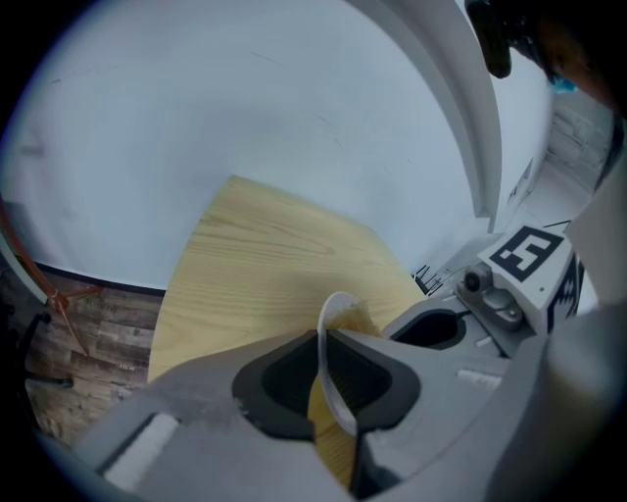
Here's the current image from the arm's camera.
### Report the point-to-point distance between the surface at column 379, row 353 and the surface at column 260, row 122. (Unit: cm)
44.9

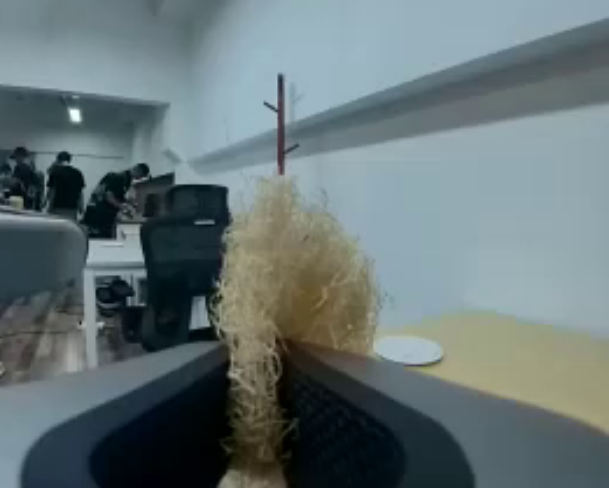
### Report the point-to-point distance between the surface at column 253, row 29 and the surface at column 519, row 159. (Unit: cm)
181.3

